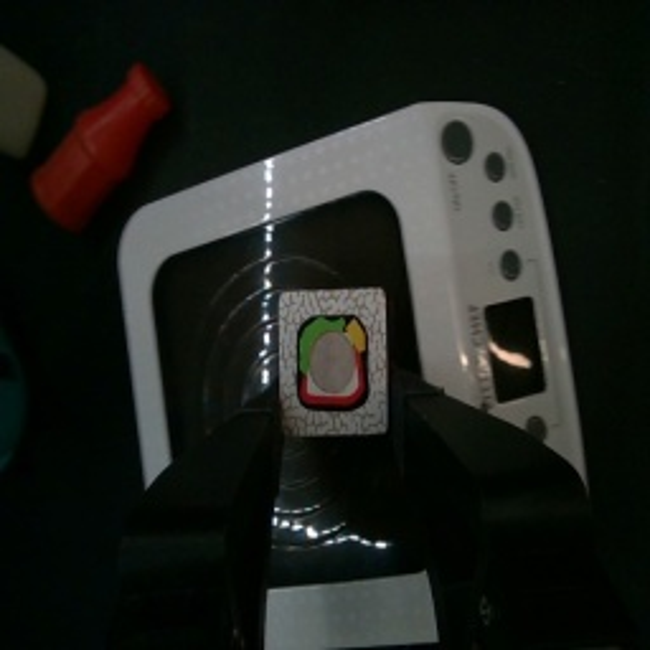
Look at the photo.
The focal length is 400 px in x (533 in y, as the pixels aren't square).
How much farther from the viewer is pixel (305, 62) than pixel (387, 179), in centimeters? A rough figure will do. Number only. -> 4
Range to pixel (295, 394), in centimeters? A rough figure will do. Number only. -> 13
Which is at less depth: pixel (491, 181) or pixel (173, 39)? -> pixel (491, 181)
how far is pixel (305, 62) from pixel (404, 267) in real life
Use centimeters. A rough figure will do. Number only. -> 10
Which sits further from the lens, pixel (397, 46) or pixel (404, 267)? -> pixel (397, 46)
